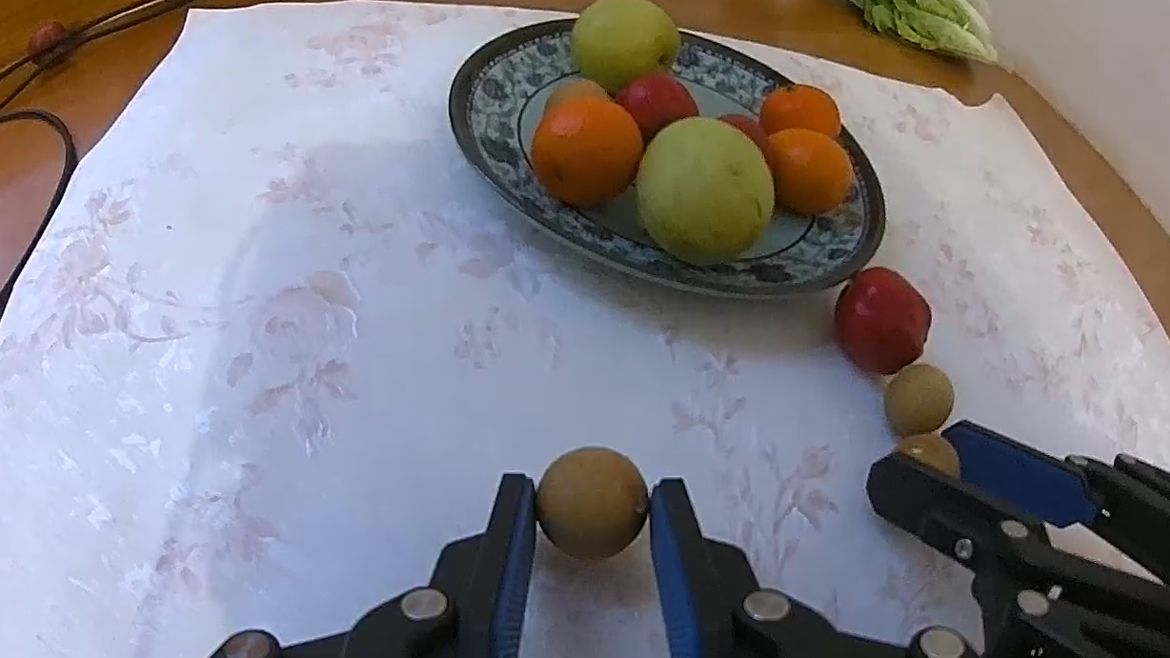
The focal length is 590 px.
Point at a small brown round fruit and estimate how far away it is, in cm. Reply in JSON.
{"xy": [593, 503], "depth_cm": 11.3}
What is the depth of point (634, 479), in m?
0.119
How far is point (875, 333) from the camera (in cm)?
16.7
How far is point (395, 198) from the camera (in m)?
0.184
